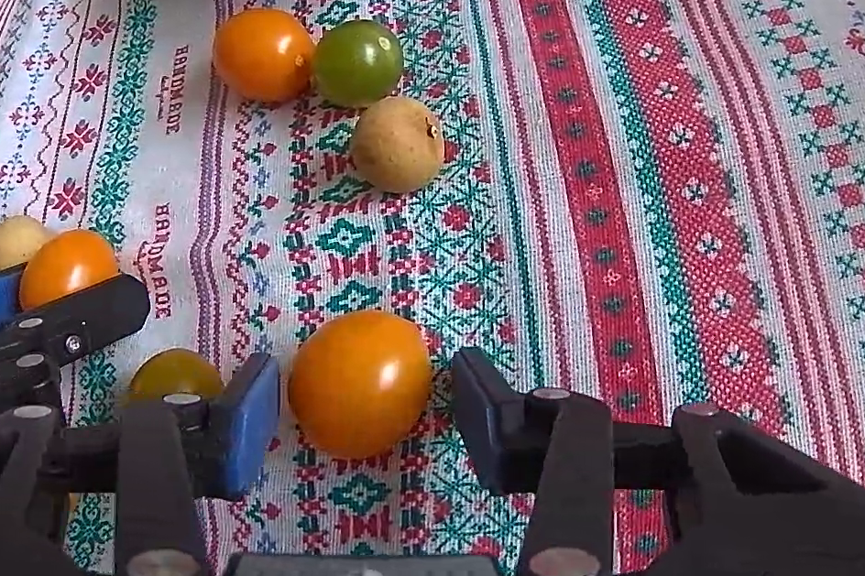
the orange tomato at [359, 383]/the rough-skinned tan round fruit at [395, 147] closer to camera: the orange tomato
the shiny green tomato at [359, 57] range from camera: 19 cm
